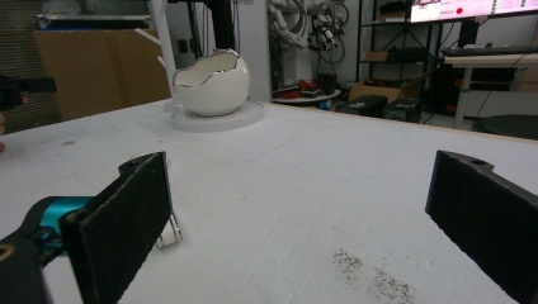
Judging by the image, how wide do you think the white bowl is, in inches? 4.9 inches
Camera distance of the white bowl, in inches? 16.6 inches
